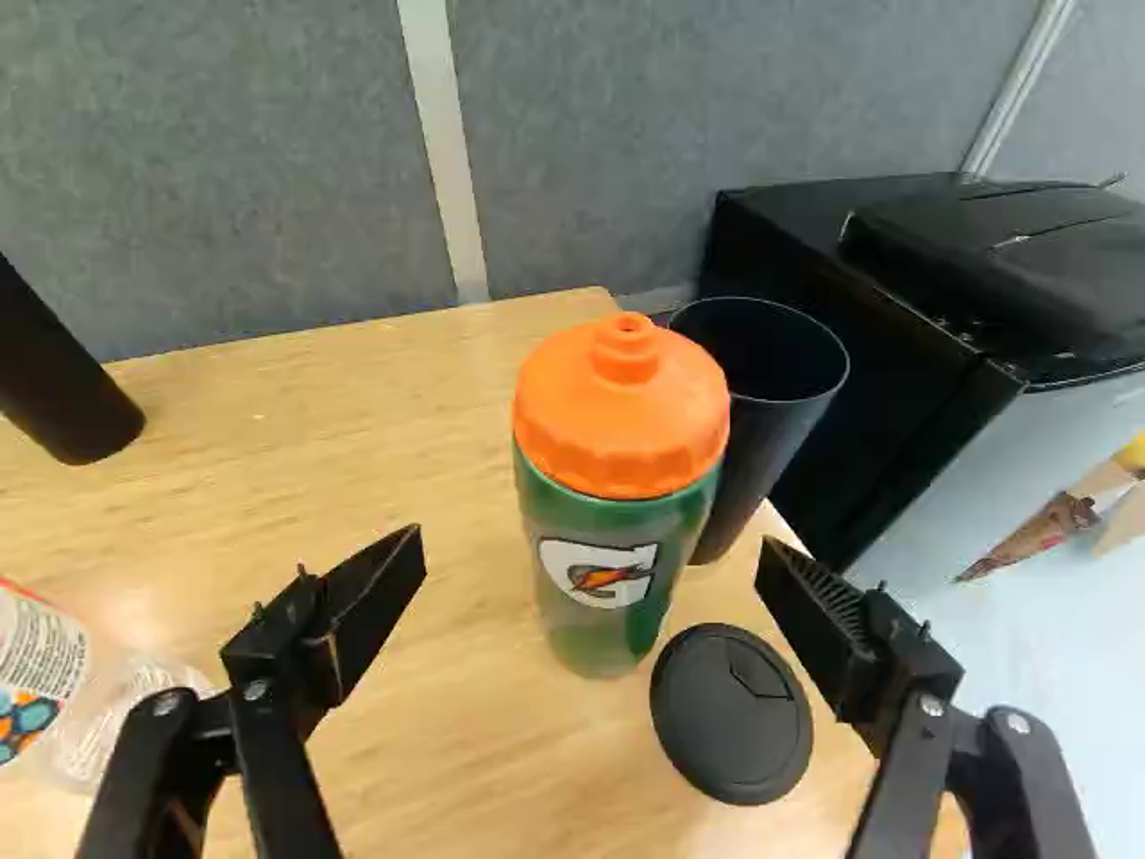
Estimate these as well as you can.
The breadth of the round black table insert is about 8.9 cm.
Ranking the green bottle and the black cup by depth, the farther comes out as the black cup.
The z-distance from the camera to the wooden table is 23.5 cm.
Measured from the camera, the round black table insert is 23.7 cm away.
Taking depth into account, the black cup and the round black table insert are 18.9 cm apart.
